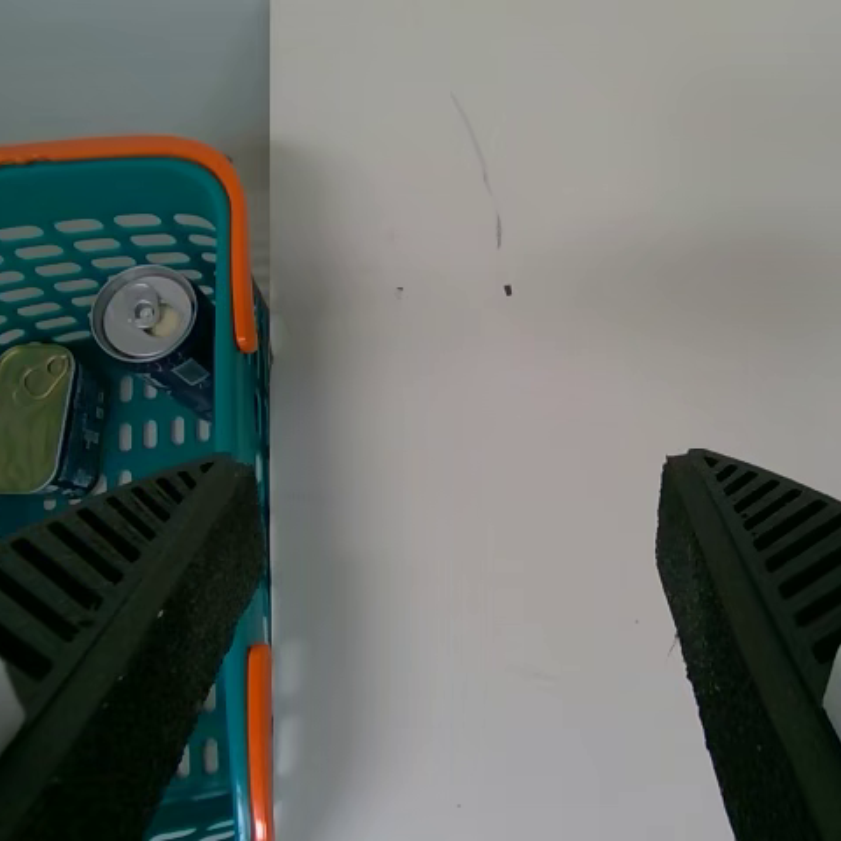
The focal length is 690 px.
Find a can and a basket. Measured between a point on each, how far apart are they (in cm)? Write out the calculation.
Can: pixel (149, 316), depth ~ 34.9 cm
Basket: pixel (44, 218), depth ~ 37.3 cm
Offset across the image ~ 9.2 cm
Depth offset = 37.3 - 34.9 = 2.4 cm
Total distance = sqrt(offset across the image**2 + depth offset**2) = sqrt(9.2**2 + 2.4**2) = 9.5 cm
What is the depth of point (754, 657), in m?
0.08
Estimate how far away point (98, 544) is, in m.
0.09
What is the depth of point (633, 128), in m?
0.40
